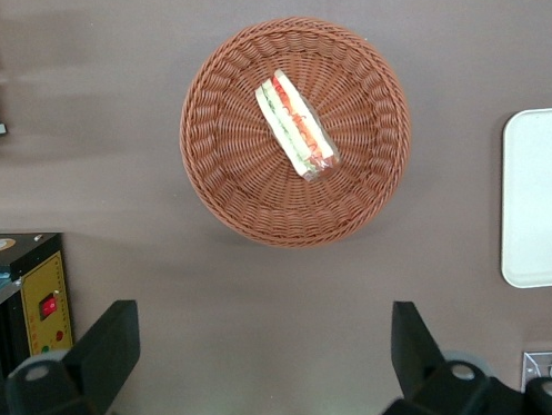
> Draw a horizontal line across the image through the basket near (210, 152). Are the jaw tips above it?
no
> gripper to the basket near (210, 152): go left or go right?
left
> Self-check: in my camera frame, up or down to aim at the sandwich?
up
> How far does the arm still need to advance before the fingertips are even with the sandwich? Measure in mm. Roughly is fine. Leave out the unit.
351
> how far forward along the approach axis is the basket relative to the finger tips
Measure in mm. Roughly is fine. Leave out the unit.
426
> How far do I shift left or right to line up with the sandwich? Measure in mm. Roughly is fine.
9 to the right
